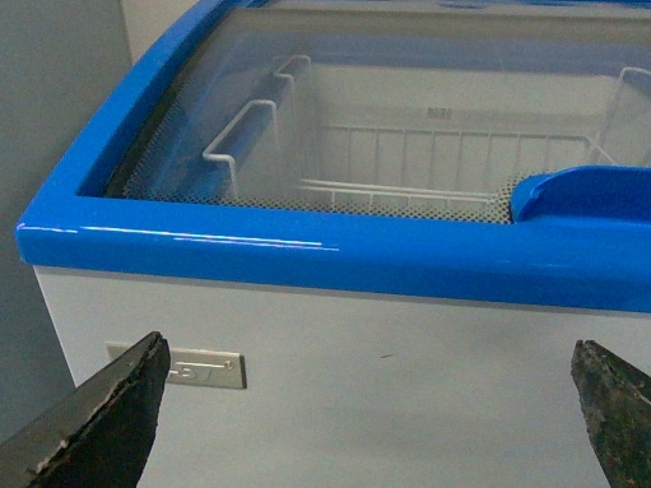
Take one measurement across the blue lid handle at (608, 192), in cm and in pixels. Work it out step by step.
True size ~ 2.5 cm
Opposite edges: (607, 220), (610, 166)
Apparent size = sqrt((610 - 607)**2 + (220 - 166)**2) = 54 px
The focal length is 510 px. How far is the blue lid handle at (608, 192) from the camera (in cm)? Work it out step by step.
Distance = focal length * true size / apparent size = 510 * 2.5 / 54 = 23.6 cm
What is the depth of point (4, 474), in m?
0.062
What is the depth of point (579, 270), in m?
0.207
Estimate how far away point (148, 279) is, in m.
0.238
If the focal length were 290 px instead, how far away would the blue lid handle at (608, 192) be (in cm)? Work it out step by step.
Distance = focal length * true size / apparent size = 290 * 2.5 / 54 = 13.4 cm
